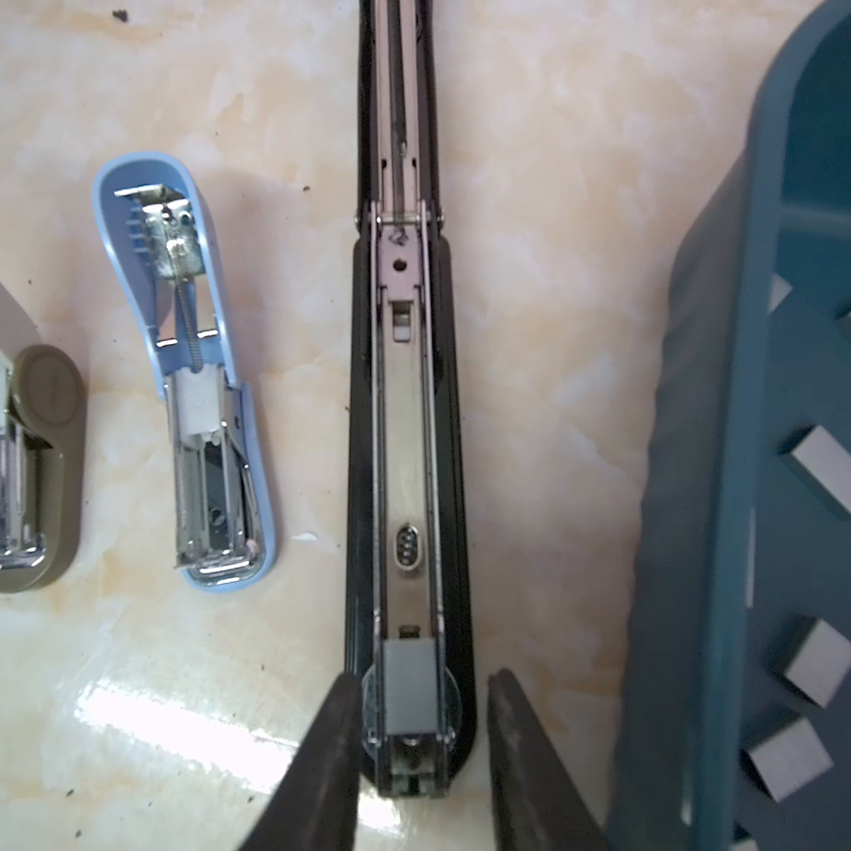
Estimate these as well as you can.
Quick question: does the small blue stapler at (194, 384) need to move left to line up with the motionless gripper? nope
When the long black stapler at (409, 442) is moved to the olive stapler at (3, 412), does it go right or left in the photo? left
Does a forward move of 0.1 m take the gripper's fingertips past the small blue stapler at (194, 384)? yep
